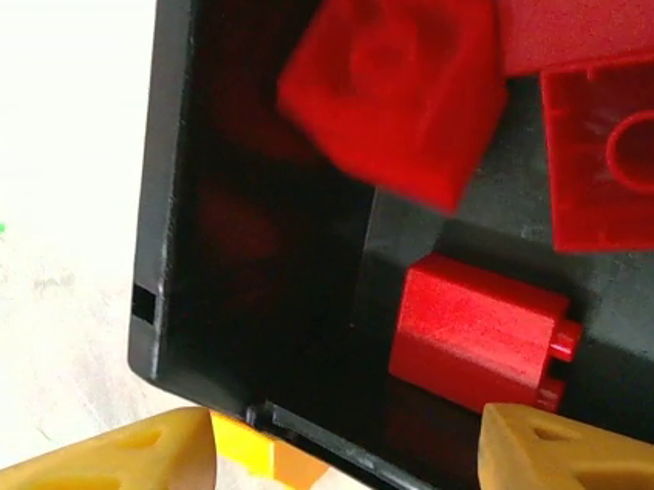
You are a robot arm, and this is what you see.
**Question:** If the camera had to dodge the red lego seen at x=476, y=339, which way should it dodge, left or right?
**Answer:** Left.

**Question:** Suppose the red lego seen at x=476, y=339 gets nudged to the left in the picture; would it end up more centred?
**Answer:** Yes.

